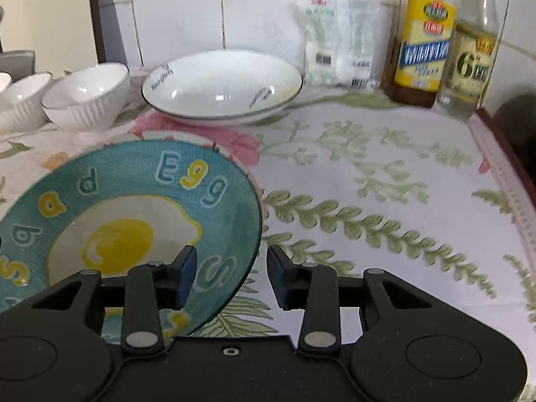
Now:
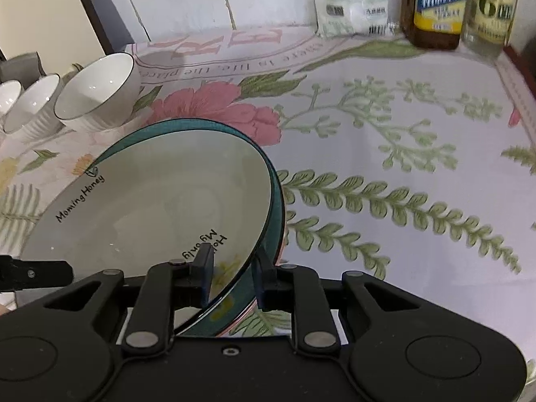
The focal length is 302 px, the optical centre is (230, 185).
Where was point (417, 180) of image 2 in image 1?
[391, 210]
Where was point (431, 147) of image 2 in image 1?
[404, 183]
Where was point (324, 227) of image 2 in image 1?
[297, 243]
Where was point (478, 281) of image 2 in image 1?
[455, 303]
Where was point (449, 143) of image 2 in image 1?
[422, 181]
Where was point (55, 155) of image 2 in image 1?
[29, 149]
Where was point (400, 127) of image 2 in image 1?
[376, 164]
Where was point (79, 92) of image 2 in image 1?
[67, 92]
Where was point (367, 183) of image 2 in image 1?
[342, 207]
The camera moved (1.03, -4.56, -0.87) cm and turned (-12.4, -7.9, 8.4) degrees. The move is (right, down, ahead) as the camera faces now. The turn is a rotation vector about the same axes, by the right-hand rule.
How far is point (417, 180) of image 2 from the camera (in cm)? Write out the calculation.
In image 1: (391, 210)
Lens distortion: too large to triangulate
Depth ≈ 21.7 cm
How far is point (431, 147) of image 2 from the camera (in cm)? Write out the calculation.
In image 1: (404, 183)
Lens distortion: too large to triangulate
Depth ≈ 22.9 cm
